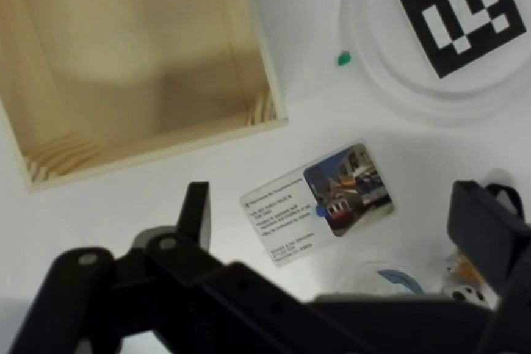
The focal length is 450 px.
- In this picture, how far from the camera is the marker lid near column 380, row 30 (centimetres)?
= 25.5
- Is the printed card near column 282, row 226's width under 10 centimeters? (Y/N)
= Y
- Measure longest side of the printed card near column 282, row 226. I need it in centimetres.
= 8.5
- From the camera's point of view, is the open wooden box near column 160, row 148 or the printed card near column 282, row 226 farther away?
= printed card
